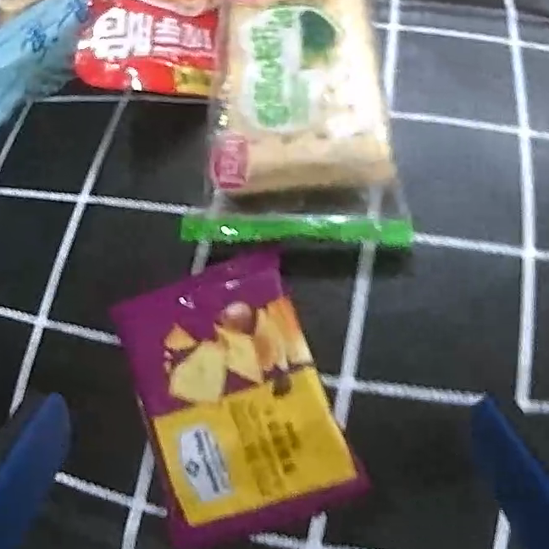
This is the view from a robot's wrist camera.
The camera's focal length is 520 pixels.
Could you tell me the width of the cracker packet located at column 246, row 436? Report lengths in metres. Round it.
roughly 0.05 m
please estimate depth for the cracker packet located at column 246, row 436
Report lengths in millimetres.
Depth: 125 mm.
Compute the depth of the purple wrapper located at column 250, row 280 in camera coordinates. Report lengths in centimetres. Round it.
About 14 cm.
